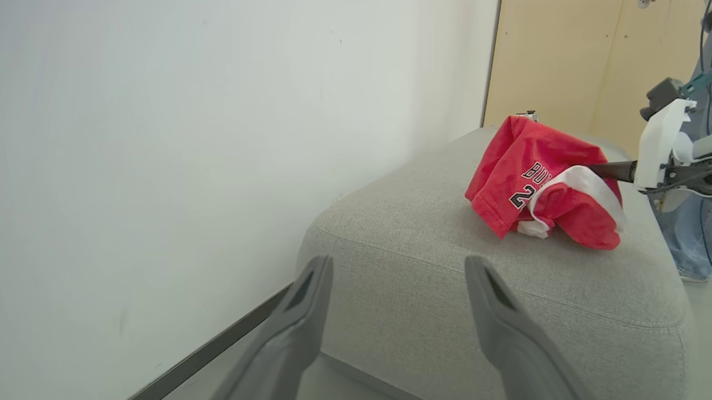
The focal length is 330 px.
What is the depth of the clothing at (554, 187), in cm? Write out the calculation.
Physical size ≈ 13.1 cm
Endpoints: (535, 236), (575, 138)
Apparent size = sqrt((575 - 535)^2 + (236 - 138)^2) = 106 px
Depth = focal length * physical size / apparent size = 330 * 13.1 / 106 = 40.8 cm
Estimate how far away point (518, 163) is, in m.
0.411
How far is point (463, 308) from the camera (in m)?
0.425
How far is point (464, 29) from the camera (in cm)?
140.3
